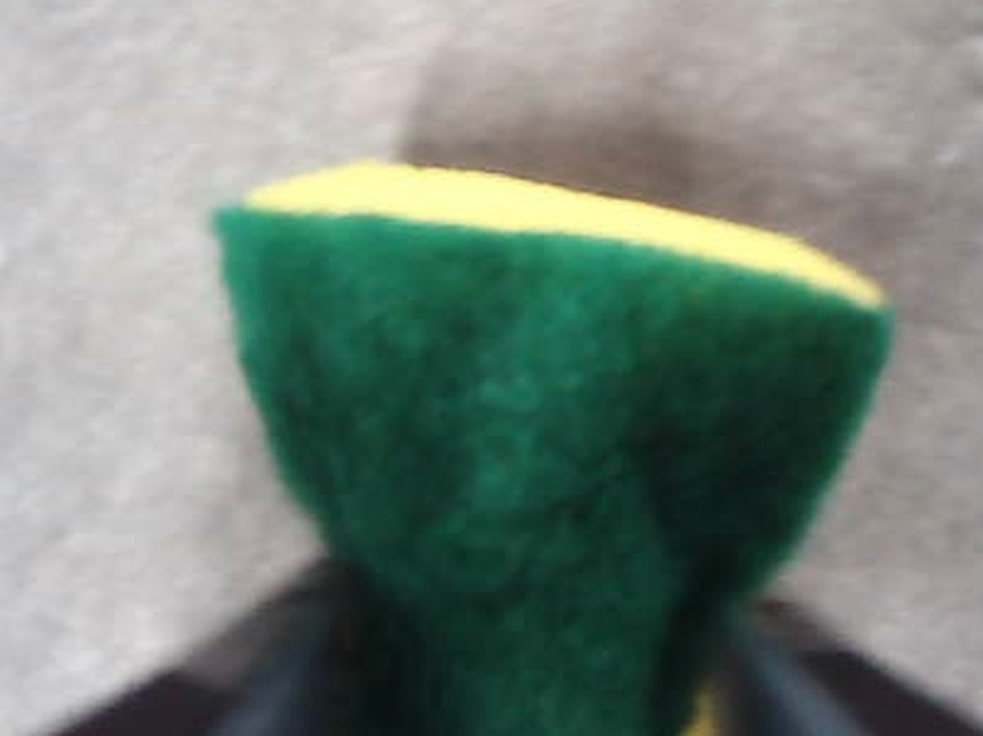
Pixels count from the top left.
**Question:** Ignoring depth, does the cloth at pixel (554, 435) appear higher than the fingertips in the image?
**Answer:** Yes.

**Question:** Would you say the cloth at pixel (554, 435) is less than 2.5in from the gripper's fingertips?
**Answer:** Yes.

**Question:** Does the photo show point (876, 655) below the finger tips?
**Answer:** Yes.

